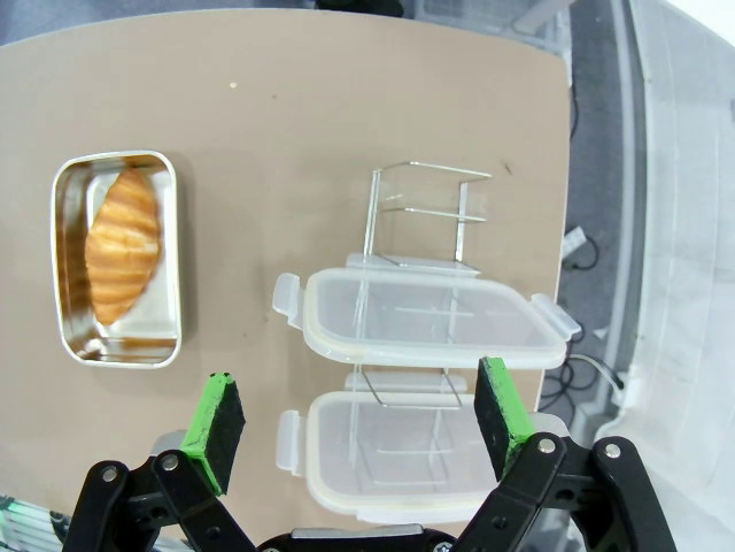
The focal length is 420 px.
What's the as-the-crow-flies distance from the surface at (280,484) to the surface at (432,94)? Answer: 436mm
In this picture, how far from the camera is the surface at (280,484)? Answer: 421mm
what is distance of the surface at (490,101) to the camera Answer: 384mm
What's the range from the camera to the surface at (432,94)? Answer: 376mm
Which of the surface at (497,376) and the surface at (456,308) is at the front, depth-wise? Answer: the surface at (497,376)
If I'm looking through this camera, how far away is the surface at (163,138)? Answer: 349mm
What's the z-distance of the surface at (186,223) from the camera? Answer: 366mm
